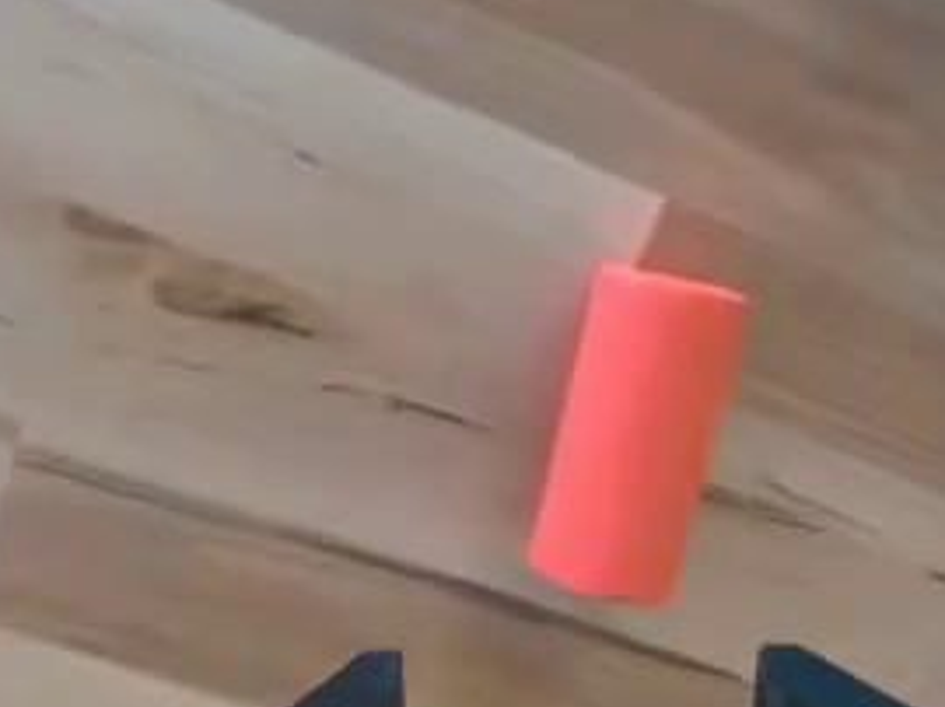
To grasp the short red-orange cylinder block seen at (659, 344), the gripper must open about 3cm.
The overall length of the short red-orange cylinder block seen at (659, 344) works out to 6cm.
